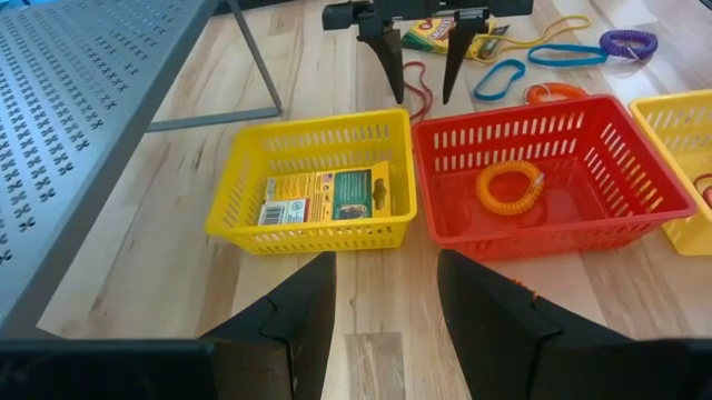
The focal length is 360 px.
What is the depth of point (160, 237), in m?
0.340
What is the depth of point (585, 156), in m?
0.292
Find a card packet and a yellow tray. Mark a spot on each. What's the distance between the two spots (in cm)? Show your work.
Card packet: at (322, 197), depth ≈ 31.4 cm
Yellow tray: at (317, 140), depth ≈ 32.2 cm
Offset across the image ≈ 5.1 cm
Depth offset = 32.2 - 31.4 = 0.8 cm
Total distance = √(offset across the image² + depth offset²) = √(5.1² + 0.8²) = 5.2 cm
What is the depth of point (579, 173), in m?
0.294
